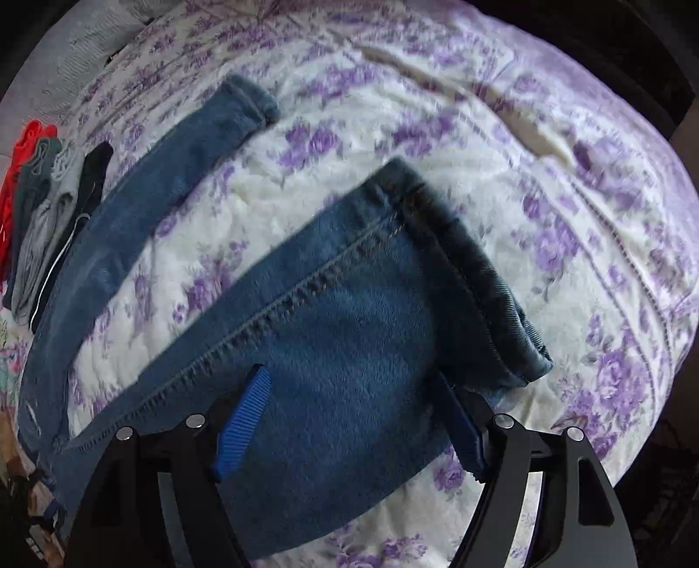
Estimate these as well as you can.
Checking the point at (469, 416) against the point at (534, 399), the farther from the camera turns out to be the point at (534, 399).
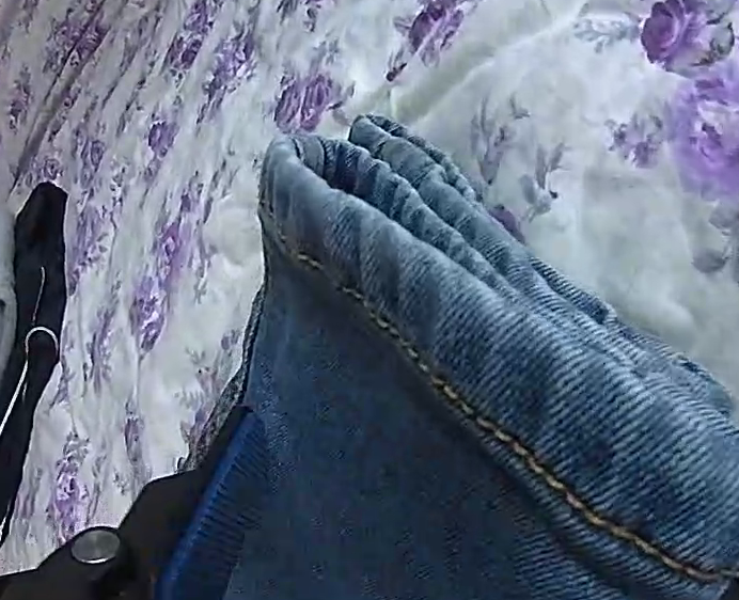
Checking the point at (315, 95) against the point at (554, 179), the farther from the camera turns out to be the point at (315, 95).
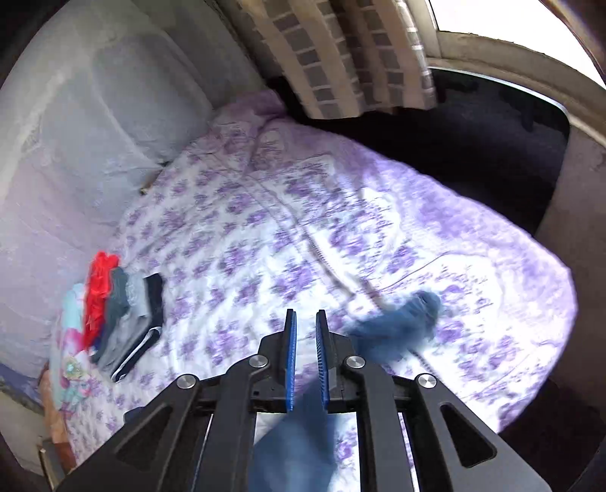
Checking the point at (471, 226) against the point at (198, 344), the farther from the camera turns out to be the point at (198, 344).
